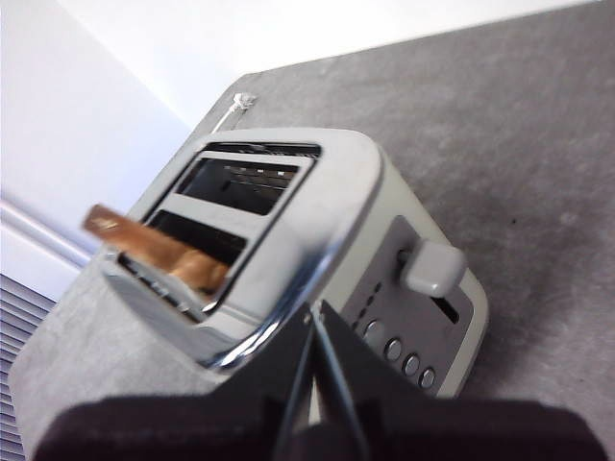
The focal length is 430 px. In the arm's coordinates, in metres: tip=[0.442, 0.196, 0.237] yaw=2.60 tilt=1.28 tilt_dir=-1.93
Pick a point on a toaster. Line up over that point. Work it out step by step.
Toaster: at (310, 215)
Going straight down, the gripper lands: below the picture
Error right in the picture ~ -0.020 m
Error up in the picture ~ 0.093 m
Picture right, in the arm's axes = (cos(yaw), sin(yaw)) = (cos(2.60), sin(2.60)) = (-0.857, 0.516)
Picture up, in the arm's axes = (-sin(yaw), cos(yaw)) = (-0.516, -0.857)
Move = error right * picture right + error up * picture up = -0.020 * (-0.857, 0.516) + 0.093 * (-0.516, -0.857) = (-0.031, -0.090) m
Target = tip + move = (0.442, 0.196) + (-0.031, -0.090) = (0.411, 0.106) m
Length of the move = sqrt((-0.031)**2 + (-0.090)**2) = 0.095 m
Already lined up (within 0.02 m)? 0.095 >= 0.02, so no
